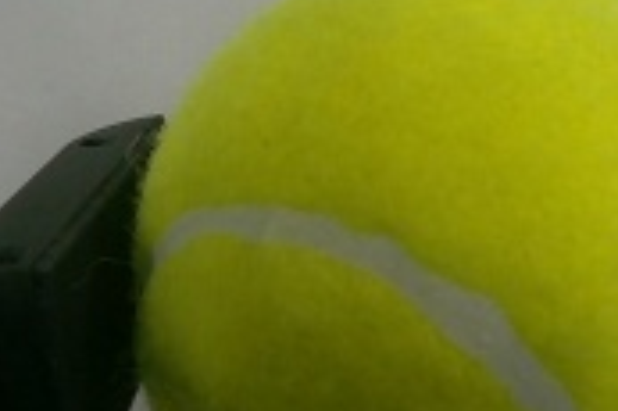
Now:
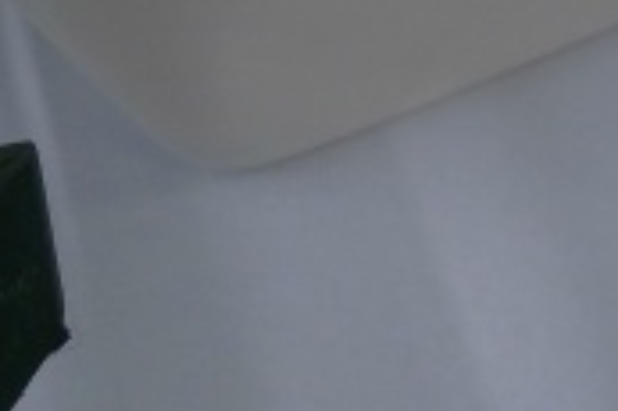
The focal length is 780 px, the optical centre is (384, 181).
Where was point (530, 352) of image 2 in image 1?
out of view
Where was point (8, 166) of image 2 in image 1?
on the gripper
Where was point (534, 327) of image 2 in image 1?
out of view
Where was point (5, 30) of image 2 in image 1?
out of view
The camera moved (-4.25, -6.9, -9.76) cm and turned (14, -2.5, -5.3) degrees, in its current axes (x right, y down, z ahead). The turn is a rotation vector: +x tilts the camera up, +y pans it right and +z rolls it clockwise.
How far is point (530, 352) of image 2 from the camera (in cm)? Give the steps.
Same point in image 1: out of view, so can't triangulate
Depth ≈ 22.9 cm
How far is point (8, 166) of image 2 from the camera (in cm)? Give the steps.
Same point in image 1: it moves with the camera, so can't triangulate
Depth ≈ 8.1 cm
